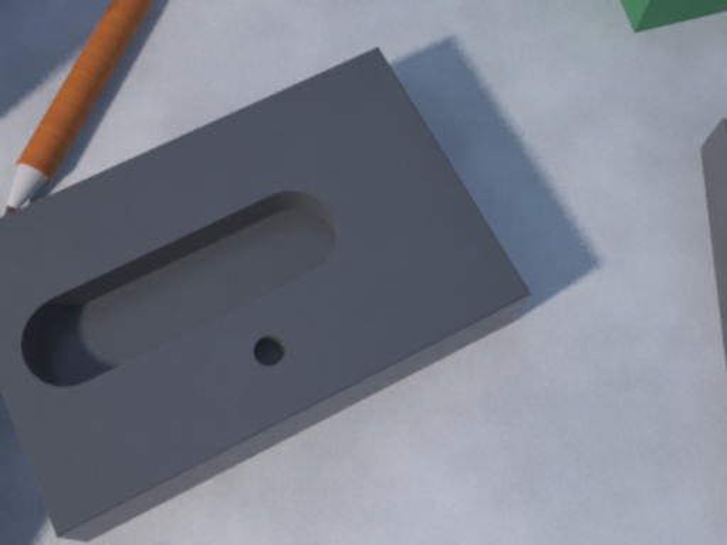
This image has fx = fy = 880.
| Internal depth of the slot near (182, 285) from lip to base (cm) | 1.3 cm |
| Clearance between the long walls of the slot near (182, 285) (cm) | 2.6 cm |
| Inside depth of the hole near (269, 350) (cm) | 0.7 cm |
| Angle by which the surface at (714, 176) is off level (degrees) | 90° |
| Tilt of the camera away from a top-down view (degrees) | 20° |
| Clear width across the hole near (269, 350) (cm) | 0.8 cm |
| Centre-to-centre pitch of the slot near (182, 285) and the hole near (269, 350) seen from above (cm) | 3.0 cm |
